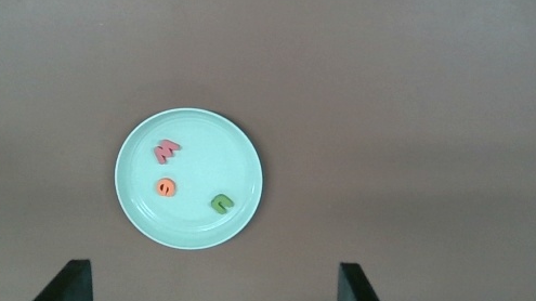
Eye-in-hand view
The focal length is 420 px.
the green plate breadth = 19.9 centimetres
